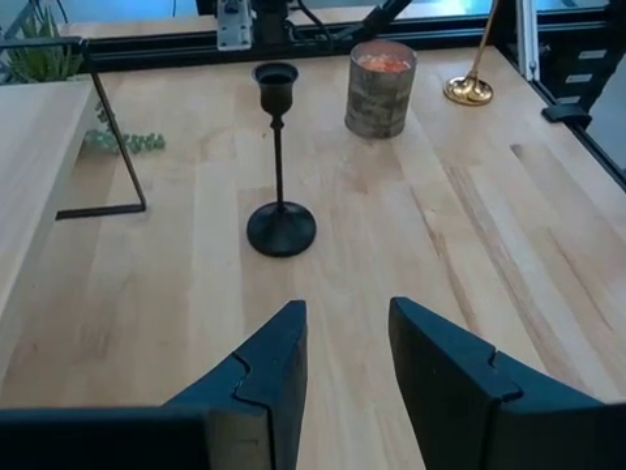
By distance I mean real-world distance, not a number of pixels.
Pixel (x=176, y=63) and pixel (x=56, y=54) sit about 0.20 m from each other.
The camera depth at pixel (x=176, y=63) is 0.64 m.
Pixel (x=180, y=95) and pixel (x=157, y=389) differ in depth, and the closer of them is pixel (x=157, y=389).
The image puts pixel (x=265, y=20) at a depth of 0.64 m.
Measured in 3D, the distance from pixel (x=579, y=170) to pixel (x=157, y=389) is 0.51 m.
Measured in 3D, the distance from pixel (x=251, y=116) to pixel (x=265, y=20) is 0.19 m.
